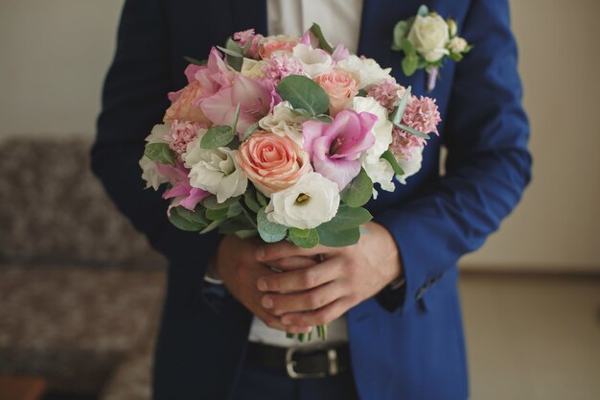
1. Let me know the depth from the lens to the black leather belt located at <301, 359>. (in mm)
1041 mm
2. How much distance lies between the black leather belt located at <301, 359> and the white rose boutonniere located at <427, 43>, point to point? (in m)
0.394 m
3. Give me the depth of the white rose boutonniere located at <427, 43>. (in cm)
94.3 cm
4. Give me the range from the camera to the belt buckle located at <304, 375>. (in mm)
1043 mm
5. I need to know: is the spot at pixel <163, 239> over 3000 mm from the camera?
nope
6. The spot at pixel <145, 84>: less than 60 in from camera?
yep
